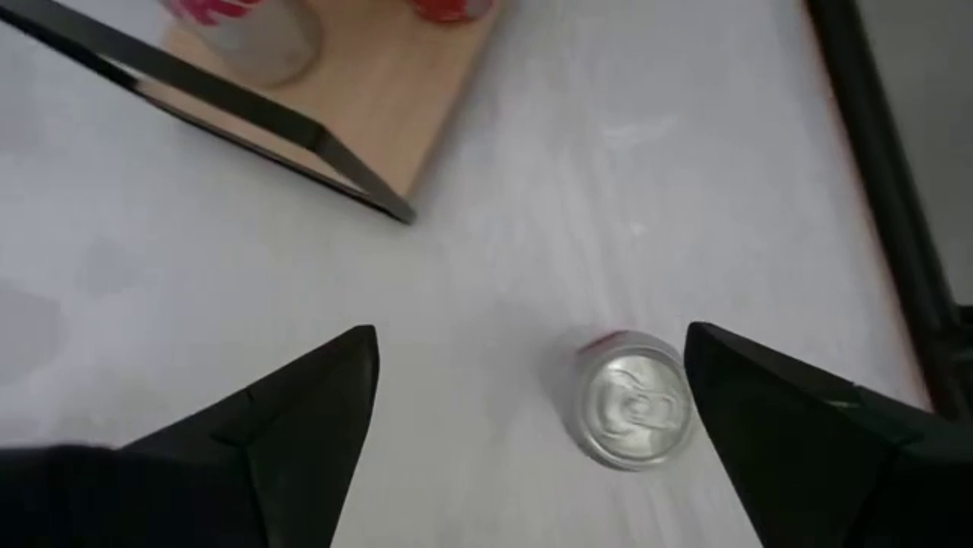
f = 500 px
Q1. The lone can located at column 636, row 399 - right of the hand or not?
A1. yes

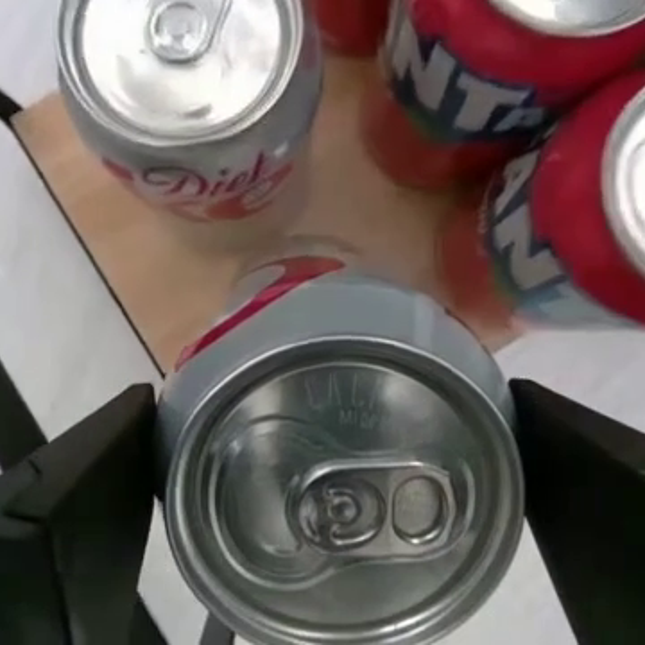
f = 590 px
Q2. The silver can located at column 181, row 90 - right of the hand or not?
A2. no

